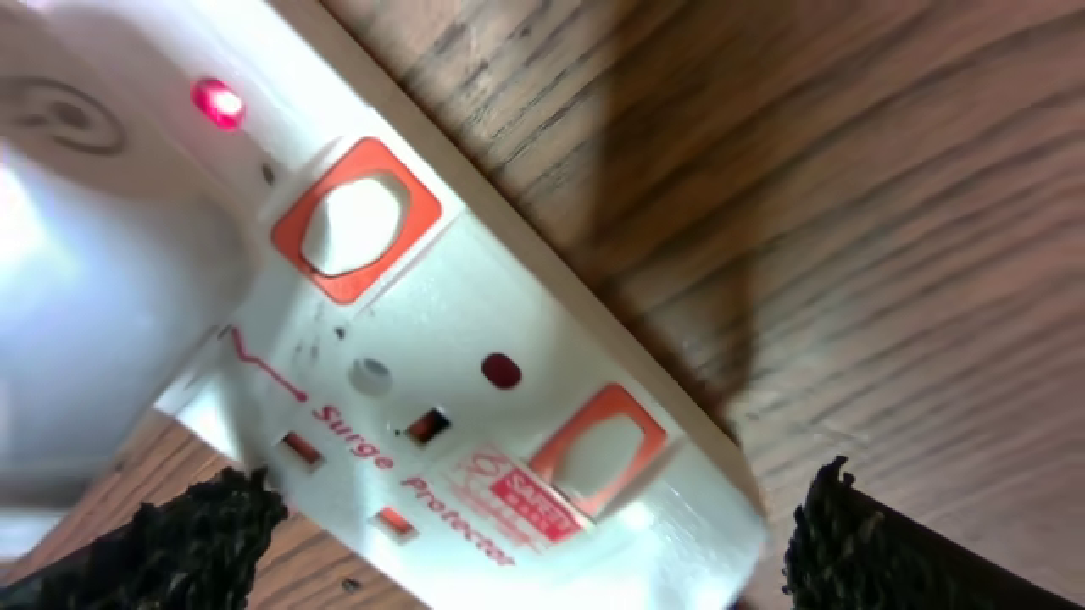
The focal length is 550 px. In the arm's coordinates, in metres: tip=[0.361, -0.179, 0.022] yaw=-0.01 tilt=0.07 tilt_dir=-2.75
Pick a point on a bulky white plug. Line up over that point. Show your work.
Bulky white plug: pixel (85, 271)
Where the gripper would land: (536, 501)
Offset right in the picture ≈ -0.040 m
Offset up in the picture ≈ 0.054 m
Picture right, in the arm's axes = (cos(yaw), sin(yaw)) = (cos(-0.01), sin(-0.01)) = (1.000, -0.010)
Picture up, in the arm's axes = (-sin(yaw), cos(yaw)) = (0.010, 1.000)
Move = offset right · picture right + offset up · picture up = -0.040 · (1.000, -0.010) + 0.054 · (0.010, 1.000) = (-0.039, 0.054) m
Goal = tip + move = (0.361, -0.179) + (-0.039, 0.054) = (0.322, -0.125) m
Length of the move = √((-0.039)² + 0.054²) = 0.067 m
Lined up before moving (within 0.02 m)? 0.067 ≥ 0.02, so no
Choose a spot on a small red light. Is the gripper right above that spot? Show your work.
Small red light: pixel (216, 102)
Where the gripper would land: (536, 501)
Offset right in the picture ≈ -0.043 m
Offset up in the picture ≈ 0.066 m
Picture right, in the arm's axes = (cos(yaw), sin(yaw)) = (cos(-0.01), sin(-0.01)) = (1.000, -0.010)
Picture up, in the arm's axes = (-sin(yaw), cos(yaw)) = (0.010, 1.000)
Move = offset right · picture right + offset up · picture up = -0.043 · (1.000, -0.010) + 0.066 · (0.010, 1.000) = (-0.042, 0.066) m
Goal = tip + move = (0.361, -0.179) + (-0.042, 0.066) = (0.319, -0.113) m
Length of the move = √((-0.042)² + 0.066²) = 0.078 m
Lined up (within 0.02 m)? 0.078 ≥ 0.02, so no
